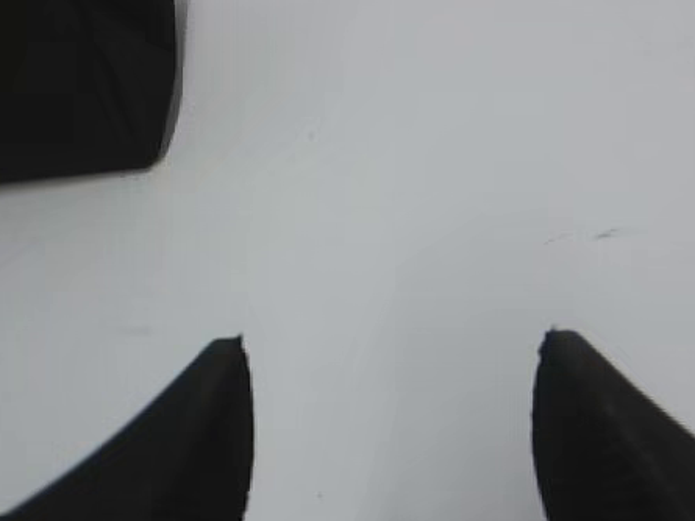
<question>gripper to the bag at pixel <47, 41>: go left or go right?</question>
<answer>left</answer>
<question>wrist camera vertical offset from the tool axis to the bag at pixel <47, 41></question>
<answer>up: 1.0 centimetres</answer>
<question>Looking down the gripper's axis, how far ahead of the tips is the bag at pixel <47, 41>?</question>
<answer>roughly 26.0 centimetres</answer>
